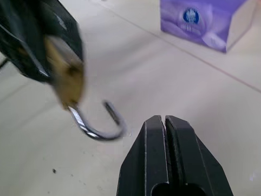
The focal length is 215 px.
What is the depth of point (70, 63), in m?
0.092
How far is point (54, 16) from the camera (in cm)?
11.3
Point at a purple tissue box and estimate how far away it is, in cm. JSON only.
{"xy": [208, 14], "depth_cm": 28.1}
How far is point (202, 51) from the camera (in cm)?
30.8
